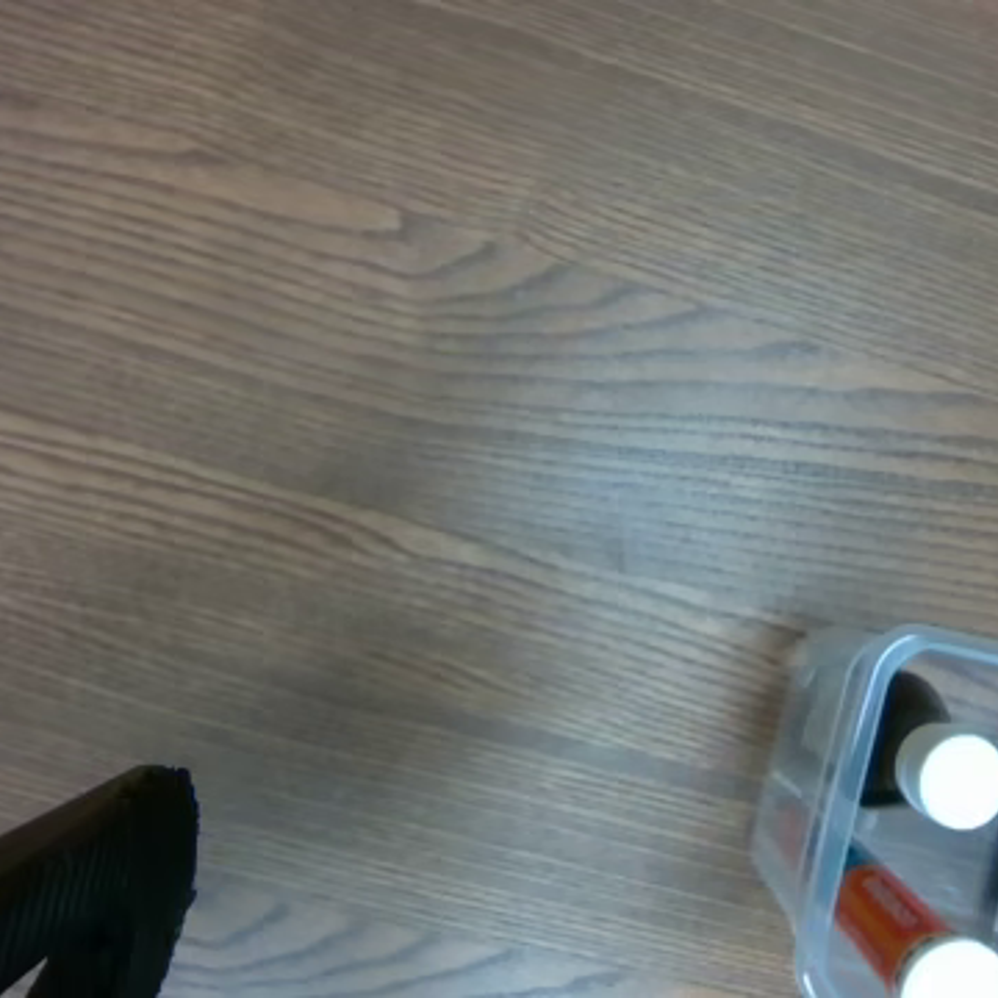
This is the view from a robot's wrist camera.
For alignment with the white cap at pixel (955, 777), the direction of travel is right.
Along where the gripper points, the separation between its tips and the white cap at pixel (955, 777) is 143 millimeters.
Along where the gripper points, the separation between its tips and the container at pixel (966, 871) is 219 millimeters.
As shown by the wrist cam, the gripper reaches the container at pixel (966, 871) in aim by moving down.
Relative to the jaws, the side-to-side position of the container at pixel (966, 871) is 155 millimeters right.
